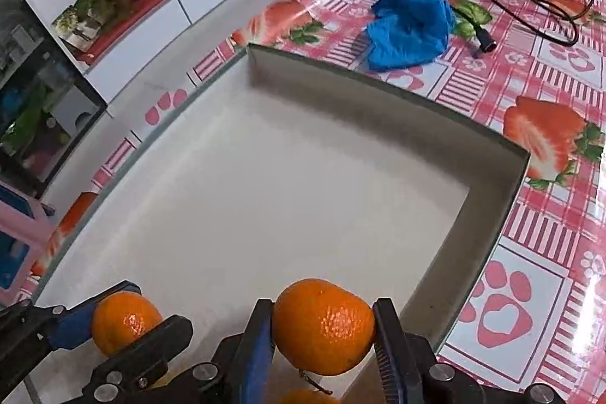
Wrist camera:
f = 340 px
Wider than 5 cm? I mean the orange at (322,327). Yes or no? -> No
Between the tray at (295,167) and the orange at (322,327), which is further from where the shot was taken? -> The tray
